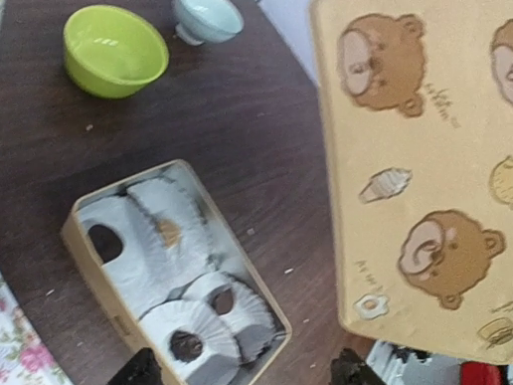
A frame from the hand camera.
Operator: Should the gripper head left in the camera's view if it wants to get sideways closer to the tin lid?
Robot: no
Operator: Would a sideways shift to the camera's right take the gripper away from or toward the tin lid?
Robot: toward
